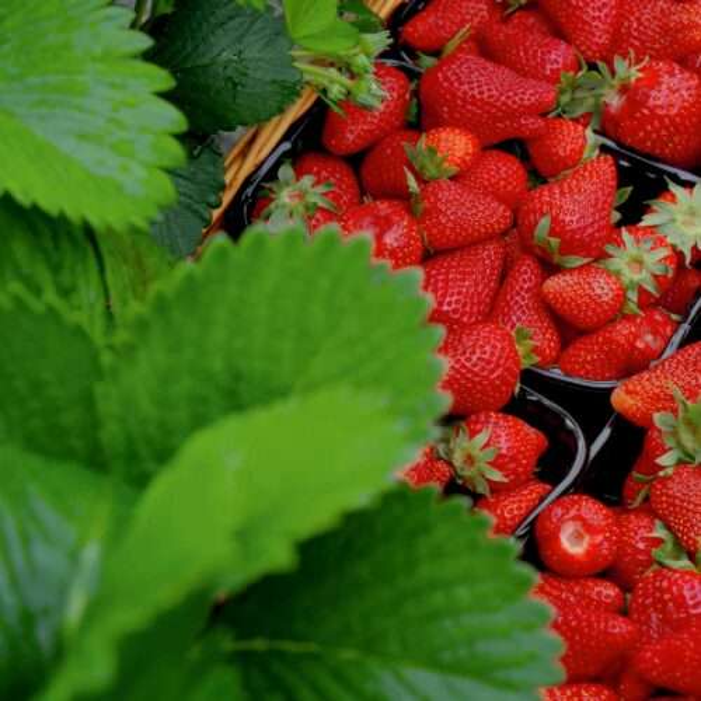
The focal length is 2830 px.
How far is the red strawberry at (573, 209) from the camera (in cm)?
90.4
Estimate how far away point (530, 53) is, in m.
0.933
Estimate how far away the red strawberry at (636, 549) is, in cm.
85.9
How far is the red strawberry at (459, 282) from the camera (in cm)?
89.7
